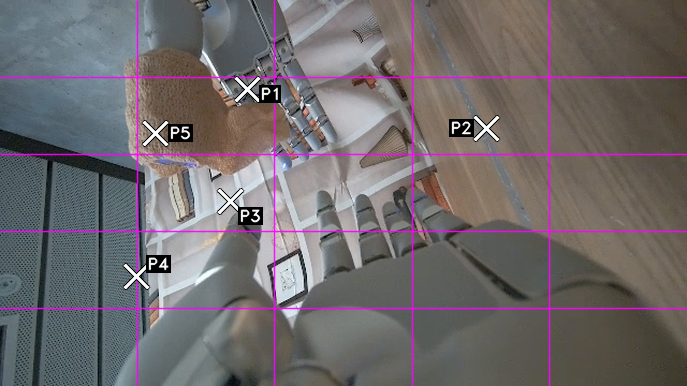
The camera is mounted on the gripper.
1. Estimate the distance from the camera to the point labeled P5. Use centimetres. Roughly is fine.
The point labeled P5 sits about 17 centimeters away.
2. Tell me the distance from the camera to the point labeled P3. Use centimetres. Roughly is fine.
About 68 centimeters from the camera.
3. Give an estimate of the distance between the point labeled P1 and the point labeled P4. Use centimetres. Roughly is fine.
Around 152 centimeters.
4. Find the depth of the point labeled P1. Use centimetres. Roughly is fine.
Looks like 26 centimeters.
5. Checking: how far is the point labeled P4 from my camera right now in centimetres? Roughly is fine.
The point labeled P4 sits about 130 centimeters away.
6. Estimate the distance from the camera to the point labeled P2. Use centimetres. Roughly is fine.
Its depth is about 27 centimeters.
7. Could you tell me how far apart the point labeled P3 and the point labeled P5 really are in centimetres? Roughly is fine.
I get 54 centimeters.
